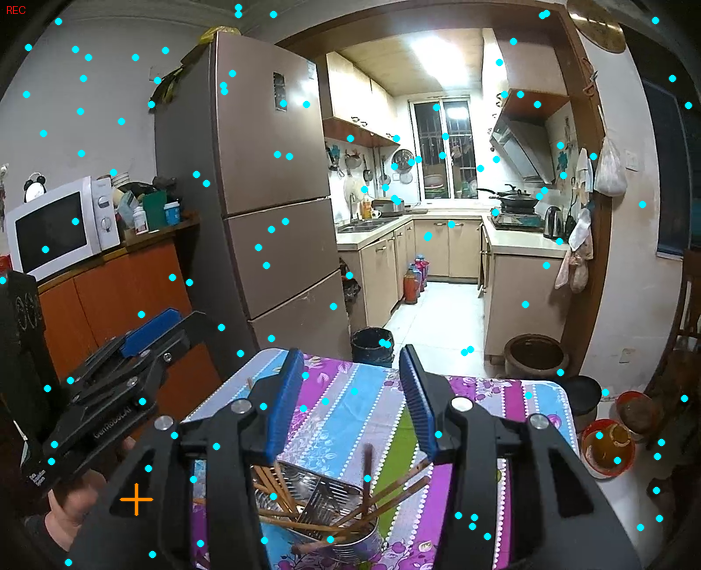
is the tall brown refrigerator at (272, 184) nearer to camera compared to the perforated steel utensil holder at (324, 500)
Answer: Nope.
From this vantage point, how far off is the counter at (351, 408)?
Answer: 0.493 meters, roughly.
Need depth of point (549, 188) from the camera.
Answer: Roughly 1.496 meters.
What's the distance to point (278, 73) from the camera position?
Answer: I'd estimate 0.759 meters.
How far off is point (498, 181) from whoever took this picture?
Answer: 2.634 meters.
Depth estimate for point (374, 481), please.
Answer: 0.335 meters or so.
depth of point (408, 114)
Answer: I'd estimate 2.771 meters.
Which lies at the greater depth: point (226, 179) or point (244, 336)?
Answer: point (244, 336)
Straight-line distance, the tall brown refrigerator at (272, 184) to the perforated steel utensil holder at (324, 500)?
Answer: Around 0.901 meters.
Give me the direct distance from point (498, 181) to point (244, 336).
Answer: Somewhere around 3.081 meters.
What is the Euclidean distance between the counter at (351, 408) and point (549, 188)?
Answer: I'd say 2.041 meters.
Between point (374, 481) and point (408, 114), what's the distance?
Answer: Roughly 3.535 meters in a straight line.
